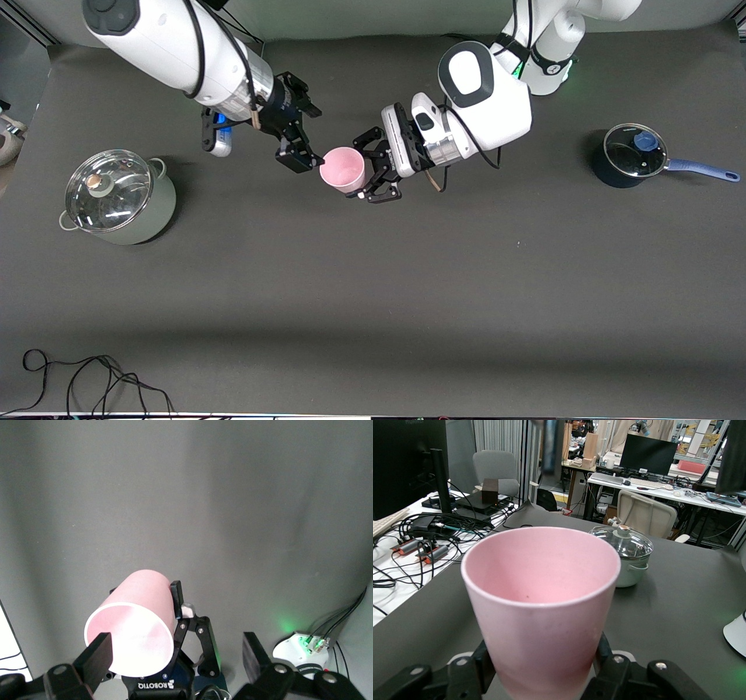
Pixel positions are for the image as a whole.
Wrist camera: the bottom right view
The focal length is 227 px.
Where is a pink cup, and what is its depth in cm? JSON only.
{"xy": [542, 606], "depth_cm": 7.6}
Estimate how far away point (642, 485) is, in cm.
219.5
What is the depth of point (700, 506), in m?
2.006
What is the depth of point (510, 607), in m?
0.077
